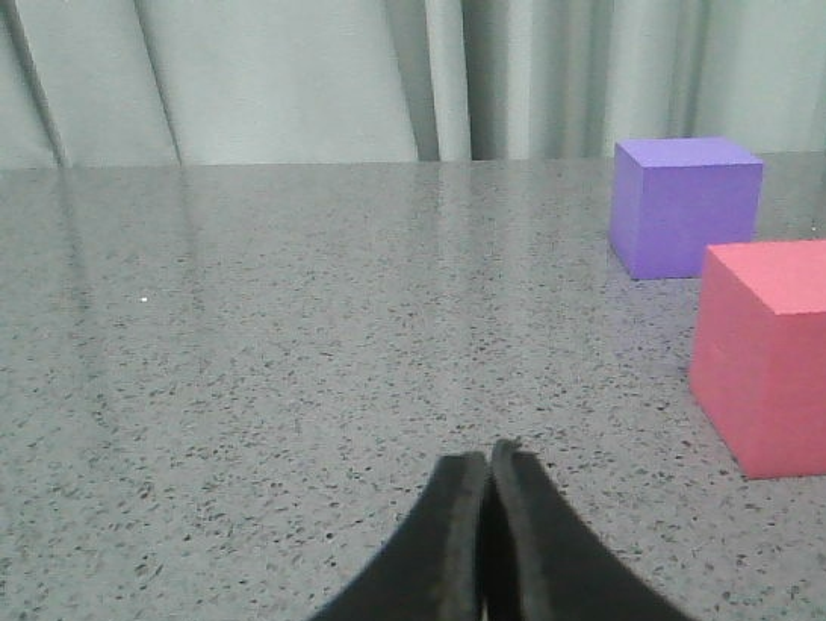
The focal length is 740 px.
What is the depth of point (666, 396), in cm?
28.6
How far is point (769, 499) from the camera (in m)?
0.231
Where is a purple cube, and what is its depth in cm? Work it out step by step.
Pixel: (684, 193)
Edge pixels: (611, 208), (757, 208)
Apparent size = 757 - 611 = 146 px
Actual size ≈ 7.9 cm
Depth = focal length · actual size / apparent size = 740 · 7.9 / 146 = 40.0 cm
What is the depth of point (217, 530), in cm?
22.1
